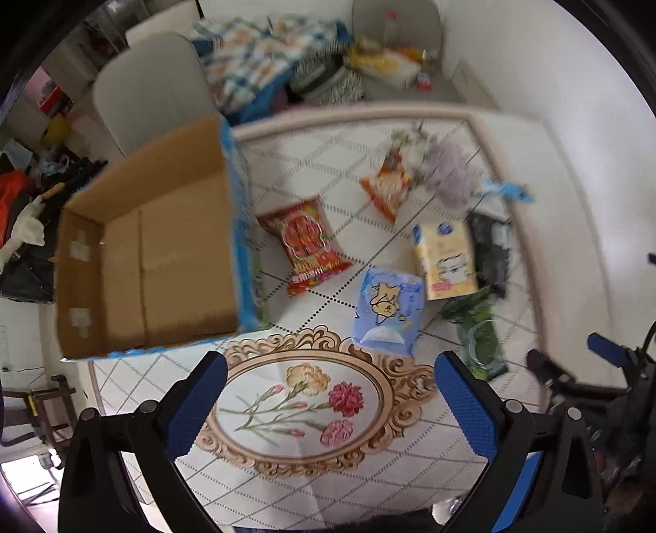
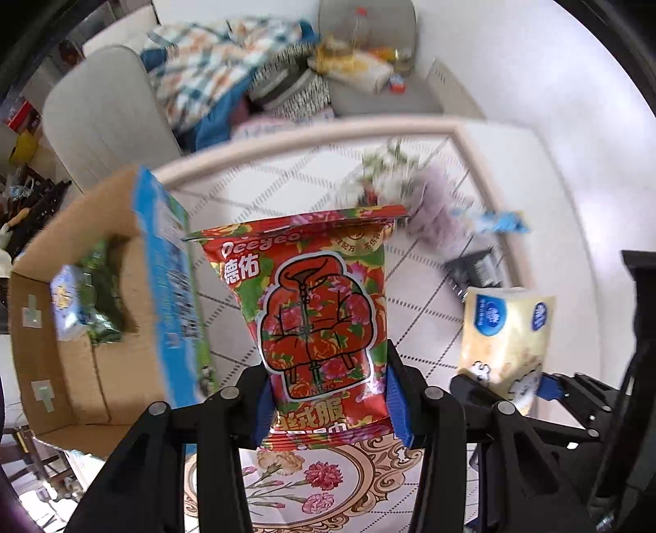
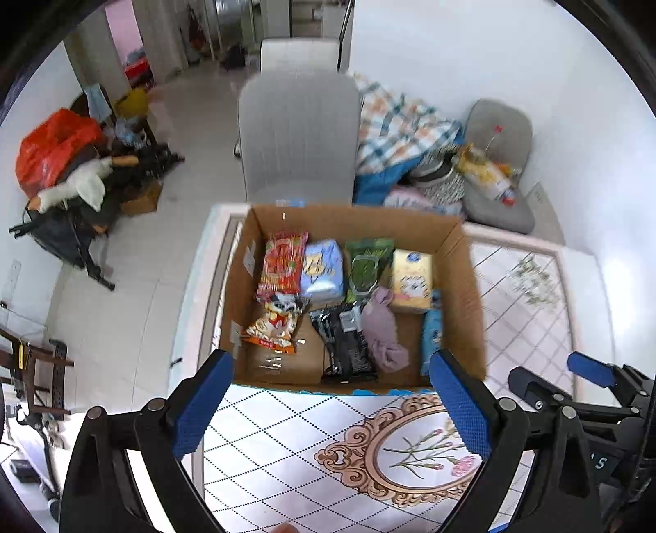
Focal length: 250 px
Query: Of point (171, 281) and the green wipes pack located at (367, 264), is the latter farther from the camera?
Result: No.
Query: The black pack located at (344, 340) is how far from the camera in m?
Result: 0.350
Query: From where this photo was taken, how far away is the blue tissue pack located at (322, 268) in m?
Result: 0.383
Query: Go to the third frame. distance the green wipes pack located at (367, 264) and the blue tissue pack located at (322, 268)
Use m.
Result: 0.068
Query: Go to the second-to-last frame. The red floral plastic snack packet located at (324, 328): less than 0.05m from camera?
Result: No.
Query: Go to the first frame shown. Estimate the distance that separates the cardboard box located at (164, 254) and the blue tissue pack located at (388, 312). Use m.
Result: 0.310
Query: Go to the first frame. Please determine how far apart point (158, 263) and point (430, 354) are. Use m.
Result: 0.390
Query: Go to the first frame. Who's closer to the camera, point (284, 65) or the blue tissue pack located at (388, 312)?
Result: blue tissue pack located at (388, 312)
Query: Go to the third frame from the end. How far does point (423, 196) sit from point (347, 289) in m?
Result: 0.168
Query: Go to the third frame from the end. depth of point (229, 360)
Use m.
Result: 0.288
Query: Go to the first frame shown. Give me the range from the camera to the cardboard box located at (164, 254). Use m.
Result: 0.302
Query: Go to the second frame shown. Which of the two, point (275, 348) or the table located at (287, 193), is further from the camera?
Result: table located at (287, 193)
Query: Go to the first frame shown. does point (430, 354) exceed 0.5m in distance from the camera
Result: No.
